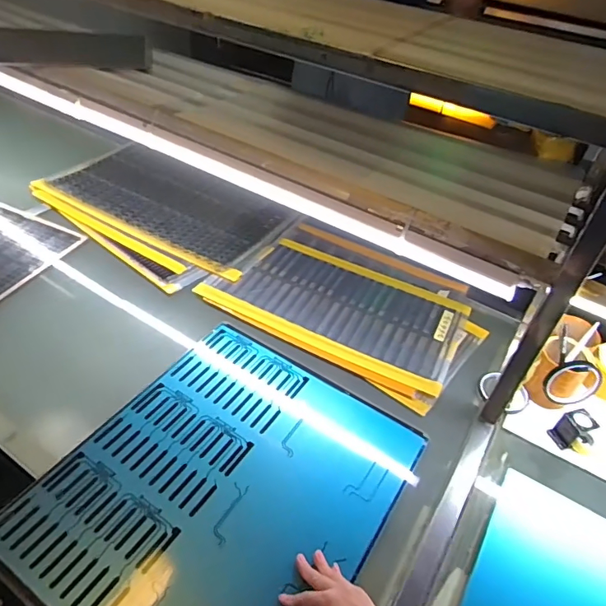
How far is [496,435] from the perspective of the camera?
81.2 centimetres

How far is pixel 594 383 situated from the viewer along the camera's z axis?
0.82 m

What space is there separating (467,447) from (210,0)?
0.83m

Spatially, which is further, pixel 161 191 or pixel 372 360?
pixel 161 191

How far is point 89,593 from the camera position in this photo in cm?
58.9

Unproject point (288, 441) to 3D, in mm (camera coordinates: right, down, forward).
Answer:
(-23, 222, 769)

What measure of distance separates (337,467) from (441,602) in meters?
0.22

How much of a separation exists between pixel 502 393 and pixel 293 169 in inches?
19.90

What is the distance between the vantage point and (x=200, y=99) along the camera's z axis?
100.0 centimetres

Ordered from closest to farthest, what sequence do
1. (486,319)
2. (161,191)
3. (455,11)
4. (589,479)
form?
(589,479) < (486,319) < (161,191) < (455,11)

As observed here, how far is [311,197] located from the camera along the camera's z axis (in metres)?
0.78

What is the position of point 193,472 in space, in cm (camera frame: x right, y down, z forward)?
(-16.3, 25.1, 71.4)

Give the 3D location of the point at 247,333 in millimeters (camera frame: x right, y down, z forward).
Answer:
(-109, 59, 942)

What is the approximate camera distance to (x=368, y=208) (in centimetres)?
73.4

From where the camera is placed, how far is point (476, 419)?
2.760 feet

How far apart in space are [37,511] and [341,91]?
1.43m

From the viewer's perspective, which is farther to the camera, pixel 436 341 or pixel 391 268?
pixel 391 268

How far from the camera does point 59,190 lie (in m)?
1.25

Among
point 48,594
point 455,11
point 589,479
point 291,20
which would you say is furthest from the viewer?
point 455,11

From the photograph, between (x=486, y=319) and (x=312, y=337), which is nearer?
(x=312, y=337)

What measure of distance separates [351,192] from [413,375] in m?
0.36

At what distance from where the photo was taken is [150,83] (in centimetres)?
102.7

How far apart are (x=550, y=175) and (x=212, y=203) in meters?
0.81
